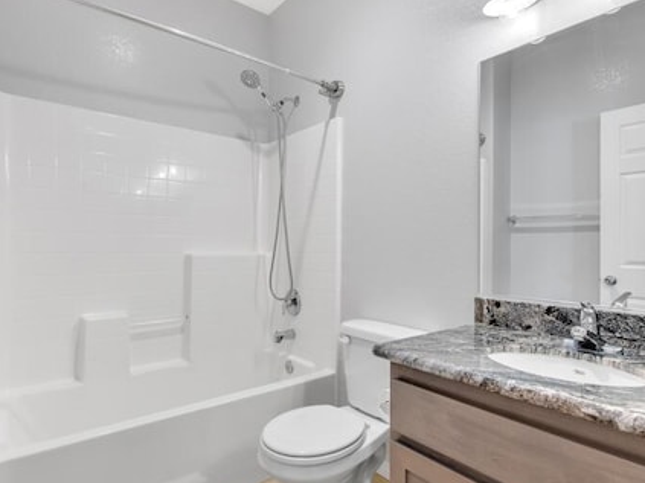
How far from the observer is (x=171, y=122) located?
235 cm

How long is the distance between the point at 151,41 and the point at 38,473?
2184 millimetres

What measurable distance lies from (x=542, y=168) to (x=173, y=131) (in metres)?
1.94

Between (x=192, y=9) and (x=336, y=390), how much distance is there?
7.88 ft

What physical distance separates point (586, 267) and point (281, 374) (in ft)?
5.71

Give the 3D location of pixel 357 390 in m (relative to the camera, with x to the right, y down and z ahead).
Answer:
(0.16, 0.69, 1.78)

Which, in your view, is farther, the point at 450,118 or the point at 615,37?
the point at 450,118

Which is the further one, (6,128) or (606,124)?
(6,128)

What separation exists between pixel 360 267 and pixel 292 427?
2.79ft

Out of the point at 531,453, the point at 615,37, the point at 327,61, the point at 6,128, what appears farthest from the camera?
the point at 327,61

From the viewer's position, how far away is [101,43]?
7.04 feet

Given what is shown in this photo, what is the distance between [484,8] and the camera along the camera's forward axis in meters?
1.48

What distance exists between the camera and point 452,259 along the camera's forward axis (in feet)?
5.27

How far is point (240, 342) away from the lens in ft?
8.00

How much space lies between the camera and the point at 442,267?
164cm

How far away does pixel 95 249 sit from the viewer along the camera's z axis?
6.75 ft

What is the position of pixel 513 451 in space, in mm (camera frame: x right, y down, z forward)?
(403, 447, 816)

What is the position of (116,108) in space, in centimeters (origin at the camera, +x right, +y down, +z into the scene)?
(-113, -72, 217)

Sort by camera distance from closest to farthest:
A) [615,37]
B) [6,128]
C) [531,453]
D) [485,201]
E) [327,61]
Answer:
[531,453] < [615,37] < [485,201] < [6,128] < [327,61]

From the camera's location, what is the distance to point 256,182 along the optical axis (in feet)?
8.82

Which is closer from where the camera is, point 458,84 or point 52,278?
point 458,84

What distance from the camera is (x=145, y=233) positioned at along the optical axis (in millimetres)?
2225

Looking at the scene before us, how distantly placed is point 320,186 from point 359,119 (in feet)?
1.39
